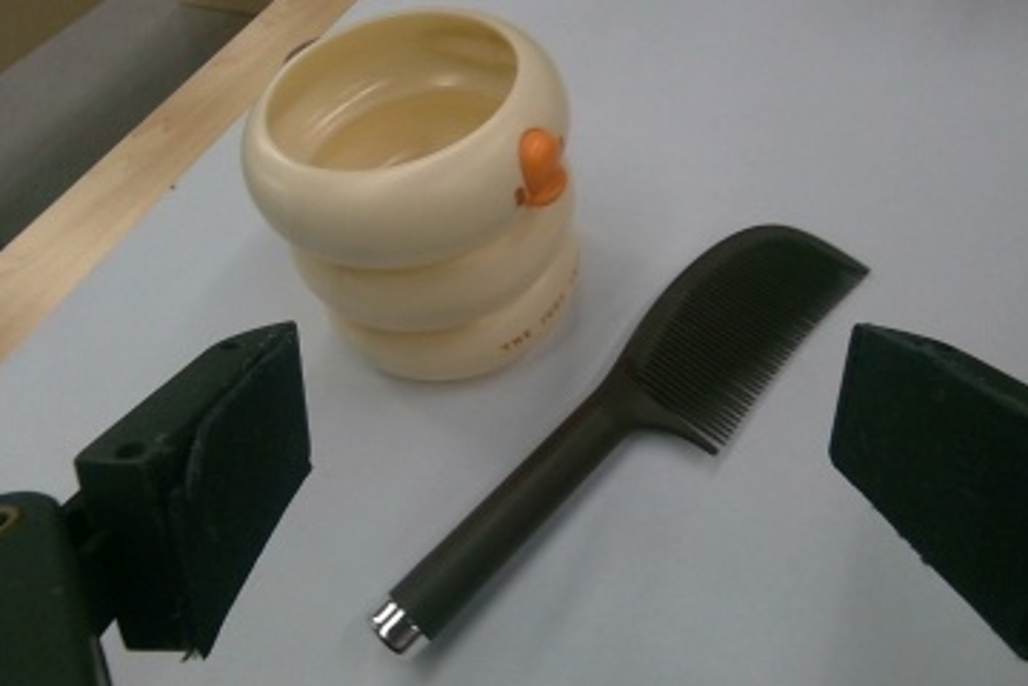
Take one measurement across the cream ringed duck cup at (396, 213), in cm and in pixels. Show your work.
Actual size ~ 9.7 cm
Endpoints: (304, 274), (567, 102)
Apparent size = sqrt((567 - 304)**2 + (274 - 102)**2) = 314 px
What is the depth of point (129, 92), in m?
1.613
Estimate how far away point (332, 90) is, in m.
0.208
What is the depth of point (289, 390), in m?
0.091
